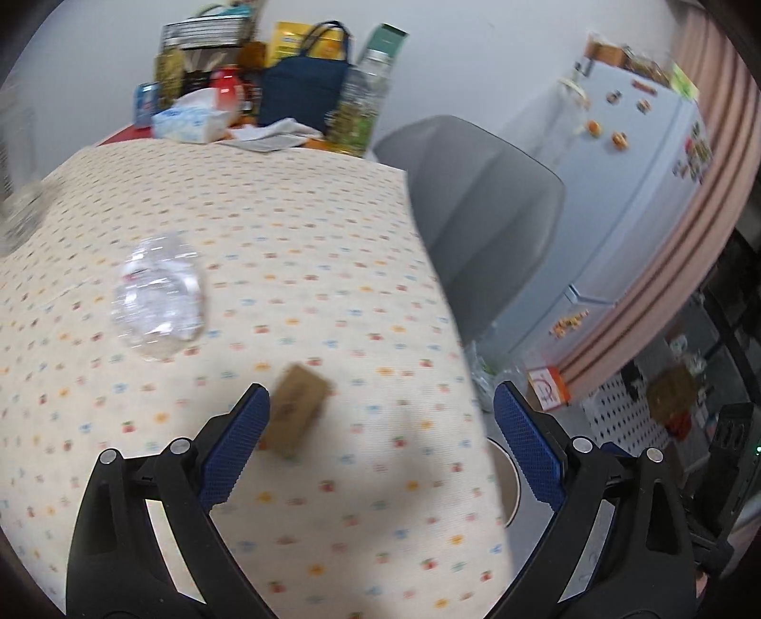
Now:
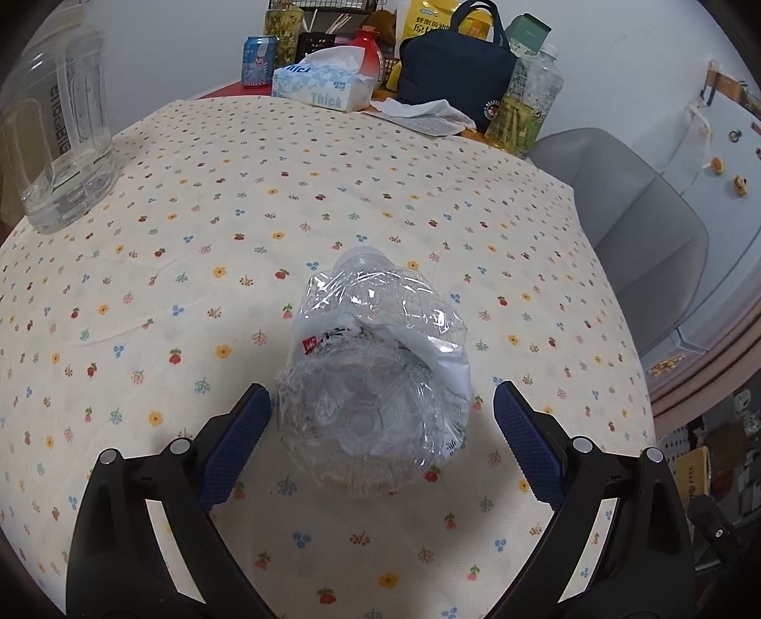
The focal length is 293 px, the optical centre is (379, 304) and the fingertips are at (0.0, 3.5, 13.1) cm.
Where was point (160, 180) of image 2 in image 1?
[72, 214]
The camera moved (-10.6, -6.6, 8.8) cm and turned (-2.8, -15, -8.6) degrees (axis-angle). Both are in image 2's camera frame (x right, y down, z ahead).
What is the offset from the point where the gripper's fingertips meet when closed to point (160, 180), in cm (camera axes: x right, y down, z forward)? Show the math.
In image 1: (72, 214)
Lens distortion: too large to triangulate
Estimated depth ≈ 18.7 cm
Right of the camera ≈ -19.5 cm
Down from the camera ≈ -11.0 cm
From the fingertips = (right, down, depth) − fingertips = (-19.5, -11.0, 18.7) − (0.0, 3.5, 13.1) = (-19.5, -14.5, 5.6) cm
Between the fingers? no
